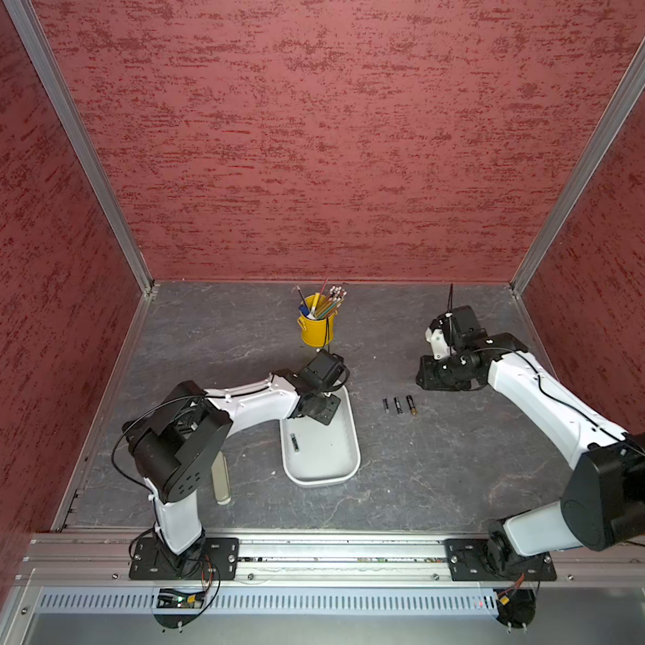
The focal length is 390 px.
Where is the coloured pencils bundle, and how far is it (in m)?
(323, 305), 1.006 m
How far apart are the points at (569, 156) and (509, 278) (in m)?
0.411
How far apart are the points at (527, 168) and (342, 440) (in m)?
0.808
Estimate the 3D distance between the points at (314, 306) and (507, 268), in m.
0.648
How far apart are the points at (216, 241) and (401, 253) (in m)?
0.554
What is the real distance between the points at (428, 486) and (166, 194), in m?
0.961
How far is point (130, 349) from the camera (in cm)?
111.2
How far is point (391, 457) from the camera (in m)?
0.890
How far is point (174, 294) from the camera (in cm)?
120.9
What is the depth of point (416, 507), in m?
0.821
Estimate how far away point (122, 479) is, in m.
0.489
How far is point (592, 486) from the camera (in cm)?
43.4
